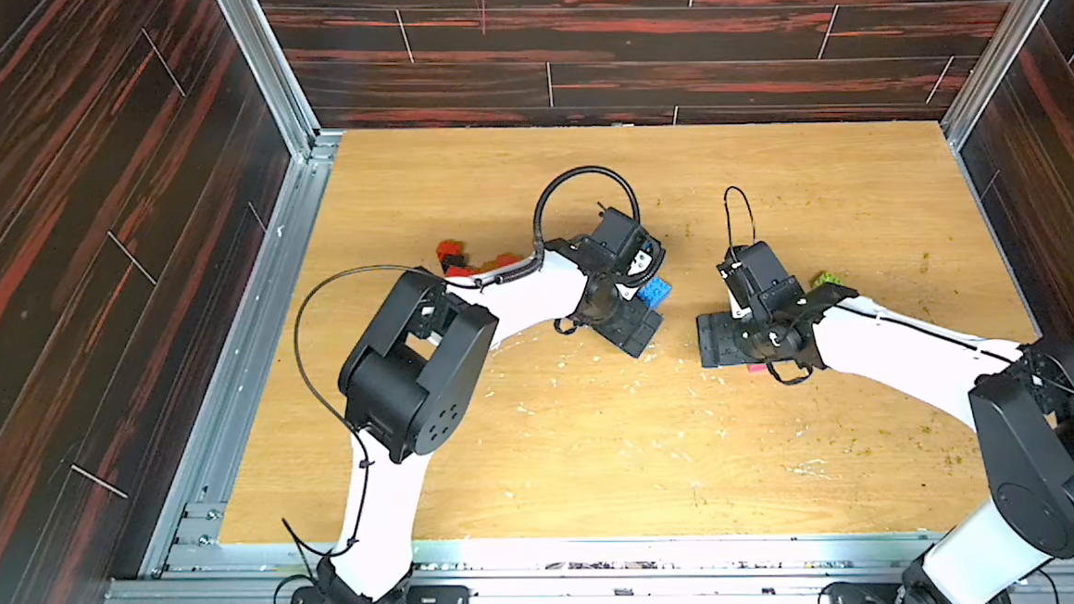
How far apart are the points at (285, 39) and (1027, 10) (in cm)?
114.8
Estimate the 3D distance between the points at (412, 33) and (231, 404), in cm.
60.4
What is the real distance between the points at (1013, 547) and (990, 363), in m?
0.158
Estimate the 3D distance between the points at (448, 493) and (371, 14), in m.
0.702
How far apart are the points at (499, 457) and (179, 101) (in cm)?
63.2
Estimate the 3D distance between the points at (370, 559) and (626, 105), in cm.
82.0
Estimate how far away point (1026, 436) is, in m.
0.457
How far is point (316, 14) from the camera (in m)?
1.057
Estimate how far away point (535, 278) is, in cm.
65.5
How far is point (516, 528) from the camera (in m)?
0.827
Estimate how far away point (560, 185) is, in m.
0.895
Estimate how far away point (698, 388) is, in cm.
92.7
